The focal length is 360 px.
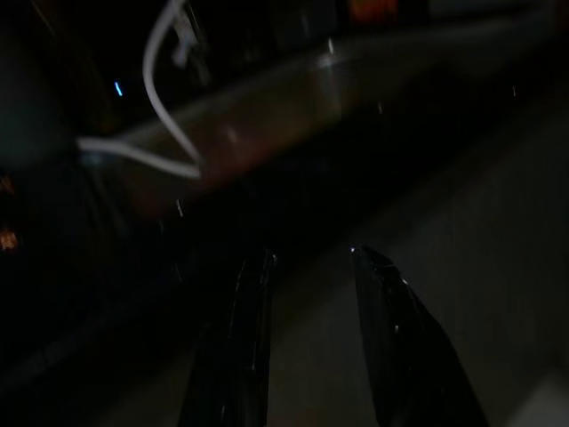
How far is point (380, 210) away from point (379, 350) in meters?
0.208

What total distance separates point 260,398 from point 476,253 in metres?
0.404

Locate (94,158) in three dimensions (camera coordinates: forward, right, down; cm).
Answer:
(56.0, -29.8, -8.2)

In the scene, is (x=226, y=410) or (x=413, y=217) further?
(x=413, y=217)

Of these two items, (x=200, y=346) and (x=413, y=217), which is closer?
(x=200, y=346)

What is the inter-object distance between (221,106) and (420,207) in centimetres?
44.2

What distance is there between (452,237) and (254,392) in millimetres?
349

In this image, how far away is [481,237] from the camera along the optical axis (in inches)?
15.89

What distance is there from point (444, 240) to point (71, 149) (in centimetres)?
53.3

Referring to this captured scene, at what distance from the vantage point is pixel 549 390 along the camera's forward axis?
2.702ft

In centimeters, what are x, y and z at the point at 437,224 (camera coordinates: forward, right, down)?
(34.6, 14.5, 1.2)

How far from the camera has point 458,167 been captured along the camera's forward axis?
13.25 inches

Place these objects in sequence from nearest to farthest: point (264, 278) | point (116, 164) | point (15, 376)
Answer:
point (264, 278) → point (15, 376) → point (116, 164)

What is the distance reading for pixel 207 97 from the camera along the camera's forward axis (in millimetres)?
656

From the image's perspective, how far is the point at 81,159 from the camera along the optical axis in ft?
1.836

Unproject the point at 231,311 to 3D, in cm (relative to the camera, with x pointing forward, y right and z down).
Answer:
(7.8, -1.2, 2.1)

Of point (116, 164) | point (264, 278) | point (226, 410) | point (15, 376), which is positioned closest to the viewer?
point (226, 410)

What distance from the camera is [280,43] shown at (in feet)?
2.563

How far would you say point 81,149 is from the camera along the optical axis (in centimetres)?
56.1

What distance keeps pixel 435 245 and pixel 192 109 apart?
0.464 m

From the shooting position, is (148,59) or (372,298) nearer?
(372,298)

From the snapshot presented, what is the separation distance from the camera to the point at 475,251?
405 millimetres

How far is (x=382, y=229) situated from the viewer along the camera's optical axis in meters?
0.299
